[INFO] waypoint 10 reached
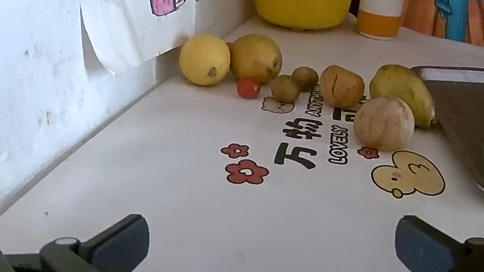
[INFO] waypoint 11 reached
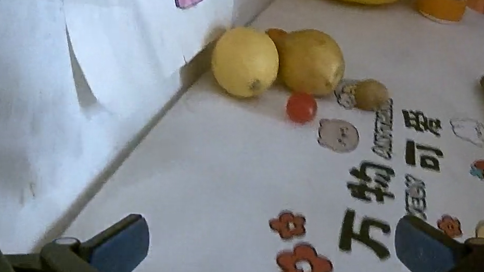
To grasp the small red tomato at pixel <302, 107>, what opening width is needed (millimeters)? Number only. 24
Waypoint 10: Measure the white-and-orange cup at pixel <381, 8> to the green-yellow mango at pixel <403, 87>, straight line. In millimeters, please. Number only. 339
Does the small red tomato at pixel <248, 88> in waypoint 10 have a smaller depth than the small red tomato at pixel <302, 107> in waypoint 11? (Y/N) N
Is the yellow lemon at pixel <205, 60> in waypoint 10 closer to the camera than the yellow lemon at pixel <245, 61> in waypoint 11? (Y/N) N
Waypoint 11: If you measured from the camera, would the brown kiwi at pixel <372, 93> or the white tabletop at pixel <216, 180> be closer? white tabletop
